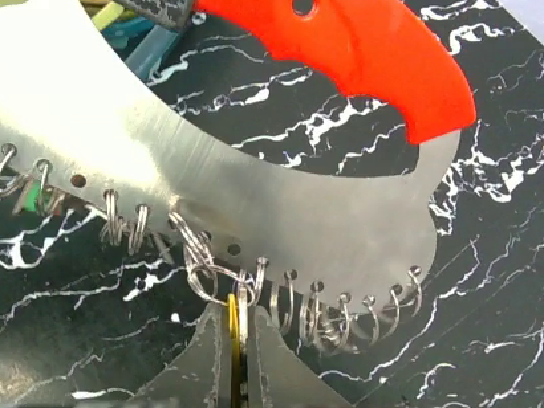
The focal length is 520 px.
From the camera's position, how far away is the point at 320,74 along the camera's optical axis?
0.486m

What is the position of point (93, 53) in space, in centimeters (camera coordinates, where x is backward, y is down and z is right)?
(-13.8, -4.0, -4.7)

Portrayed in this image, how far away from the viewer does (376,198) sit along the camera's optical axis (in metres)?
0.167

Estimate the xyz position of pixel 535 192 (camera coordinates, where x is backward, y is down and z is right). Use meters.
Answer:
(-0.479, -0.009, 0.236)

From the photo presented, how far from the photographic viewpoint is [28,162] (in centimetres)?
14.3

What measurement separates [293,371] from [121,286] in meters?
0.269

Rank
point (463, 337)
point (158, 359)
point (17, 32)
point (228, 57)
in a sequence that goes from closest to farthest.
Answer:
1. point (17, 32)
2. point (158, 359)
3. point (463, 337)
4. point (228, 57)

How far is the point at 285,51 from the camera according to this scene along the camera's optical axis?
14.4 centimetres

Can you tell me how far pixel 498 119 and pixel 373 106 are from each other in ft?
0.427

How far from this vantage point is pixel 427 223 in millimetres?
169

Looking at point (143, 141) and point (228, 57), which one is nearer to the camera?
point (143, 141)

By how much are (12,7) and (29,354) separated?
237mm

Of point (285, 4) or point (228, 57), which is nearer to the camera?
point (285, 4)

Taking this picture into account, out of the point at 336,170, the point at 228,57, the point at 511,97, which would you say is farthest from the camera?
the point at 511,97

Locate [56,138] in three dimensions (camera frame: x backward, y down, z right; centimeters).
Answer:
(-14.2, -1.8, -6.0)

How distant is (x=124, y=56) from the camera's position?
17.15 inches

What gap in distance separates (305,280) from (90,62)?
0.092 meters

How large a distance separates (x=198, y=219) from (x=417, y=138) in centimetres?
6.9

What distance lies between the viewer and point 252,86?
0.459m

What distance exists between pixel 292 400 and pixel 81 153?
9.7 cm

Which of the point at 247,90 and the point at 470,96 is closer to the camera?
the point at 470,96

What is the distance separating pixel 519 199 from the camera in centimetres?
47.0

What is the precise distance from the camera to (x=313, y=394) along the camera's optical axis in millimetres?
84
